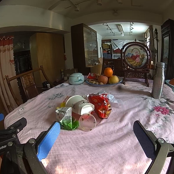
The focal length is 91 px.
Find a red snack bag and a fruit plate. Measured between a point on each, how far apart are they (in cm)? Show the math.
Red snack bag: at (101, 105), depth ≈ 31.4 cm
Fruit plate: at (104, 80), depth ≈ 67.4 cm
Gap in the image plane ≈ 15.2 cm
Depth gap = 67.4 - 31.4 = 36.0 cm
Straight-line distance = √(gap in the image plane² + depth gap²) = √(15.2² + 36.0²) = 39.1 cm
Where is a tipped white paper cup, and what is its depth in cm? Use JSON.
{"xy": [80, 105], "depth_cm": 27.4}
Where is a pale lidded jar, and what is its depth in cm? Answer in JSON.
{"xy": [76, 78], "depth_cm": 72.3}
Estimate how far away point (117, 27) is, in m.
3.03
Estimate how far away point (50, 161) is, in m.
0.16
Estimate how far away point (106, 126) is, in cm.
29.2
